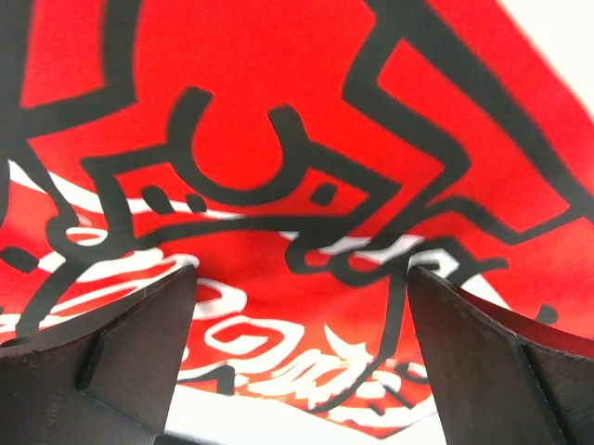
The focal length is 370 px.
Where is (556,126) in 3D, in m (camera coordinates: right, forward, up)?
(0.079, 0.113, 0.032)

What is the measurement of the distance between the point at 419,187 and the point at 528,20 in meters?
0.055

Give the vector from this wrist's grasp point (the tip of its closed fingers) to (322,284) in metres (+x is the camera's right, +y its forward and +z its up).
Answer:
(0.009, 0.002, -0.005)

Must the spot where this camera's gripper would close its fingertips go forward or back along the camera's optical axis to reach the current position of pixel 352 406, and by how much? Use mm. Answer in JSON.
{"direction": "forward", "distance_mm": 76}

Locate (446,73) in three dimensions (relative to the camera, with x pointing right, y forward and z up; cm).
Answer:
(4.0, 10.2, 4.3)

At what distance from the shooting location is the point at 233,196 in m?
0.125

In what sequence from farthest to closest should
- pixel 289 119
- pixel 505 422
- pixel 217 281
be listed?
pixel 217 281 → pixel 289 119 → pixel 505 422

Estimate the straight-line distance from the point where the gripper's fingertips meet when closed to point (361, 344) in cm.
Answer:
5.7

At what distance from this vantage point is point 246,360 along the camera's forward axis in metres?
0.183

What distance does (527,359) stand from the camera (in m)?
0.071

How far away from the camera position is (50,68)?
0.098 m

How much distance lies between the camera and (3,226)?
0.425ft

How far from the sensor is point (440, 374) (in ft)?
0.377

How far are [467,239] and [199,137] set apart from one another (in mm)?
106

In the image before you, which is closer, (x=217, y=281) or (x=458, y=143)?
(x=458, y=143)

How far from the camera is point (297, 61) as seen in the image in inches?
3.91

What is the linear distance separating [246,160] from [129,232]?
4.9 cm

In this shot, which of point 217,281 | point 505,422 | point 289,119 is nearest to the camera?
point 505,422

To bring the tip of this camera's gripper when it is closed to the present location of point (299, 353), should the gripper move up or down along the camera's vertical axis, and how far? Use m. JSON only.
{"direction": "down", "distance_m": 0.045}

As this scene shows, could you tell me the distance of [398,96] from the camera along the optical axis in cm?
10.6

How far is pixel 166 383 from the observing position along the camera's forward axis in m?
0.117

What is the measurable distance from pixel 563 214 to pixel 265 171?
114mm

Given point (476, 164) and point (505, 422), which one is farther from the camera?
point (476, 164)

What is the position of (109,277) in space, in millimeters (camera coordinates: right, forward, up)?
(-74, 138, -19)

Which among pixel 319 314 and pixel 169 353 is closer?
pixel 169 353
